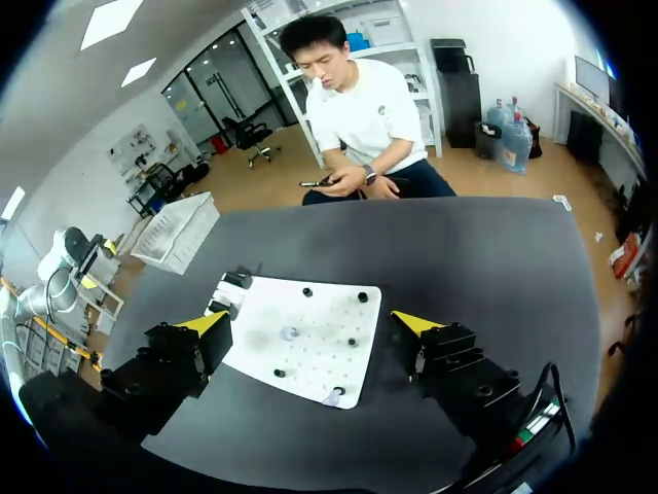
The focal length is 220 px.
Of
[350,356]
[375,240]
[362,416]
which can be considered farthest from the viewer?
[375,240]

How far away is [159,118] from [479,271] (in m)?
5.65

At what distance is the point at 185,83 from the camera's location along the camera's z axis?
121.95 inches

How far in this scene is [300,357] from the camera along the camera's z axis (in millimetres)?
245

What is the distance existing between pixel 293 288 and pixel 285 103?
13.289 feet

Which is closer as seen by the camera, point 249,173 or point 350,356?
point 350,356

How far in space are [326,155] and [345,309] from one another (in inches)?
28.67

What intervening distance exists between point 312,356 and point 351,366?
2.03 inches

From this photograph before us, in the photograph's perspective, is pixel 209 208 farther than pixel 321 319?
Yes

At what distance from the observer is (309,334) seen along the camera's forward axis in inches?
10.35

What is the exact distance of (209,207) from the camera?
1.827ft

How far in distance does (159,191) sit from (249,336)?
379.7 cm

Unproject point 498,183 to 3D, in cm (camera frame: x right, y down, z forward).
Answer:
(135.9, -42.3, 117.3)

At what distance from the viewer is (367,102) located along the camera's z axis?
0.67 m

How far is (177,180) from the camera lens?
3.14 m

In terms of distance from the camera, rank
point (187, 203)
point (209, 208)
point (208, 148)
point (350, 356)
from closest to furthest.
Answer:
point (350, 356) → point (209, 208) → point (187, 203) → point (208, 148)

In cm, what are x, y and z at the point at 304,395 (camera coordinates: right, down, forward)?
(-1.4, 18.4, 20.9)

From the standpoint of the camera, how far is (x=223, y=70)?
2.92 m

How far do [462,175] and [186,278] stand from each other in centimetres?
182.4

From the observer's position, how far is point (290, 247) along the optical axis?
395mm

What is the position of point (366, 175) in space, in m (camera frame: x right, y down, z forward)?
(0.155, -0.202, 0.649)

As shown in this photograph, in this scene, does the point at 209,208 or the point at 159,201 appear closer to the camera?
the point at 209,208

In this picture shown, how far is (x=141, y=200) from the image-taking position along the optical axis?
3110 mm
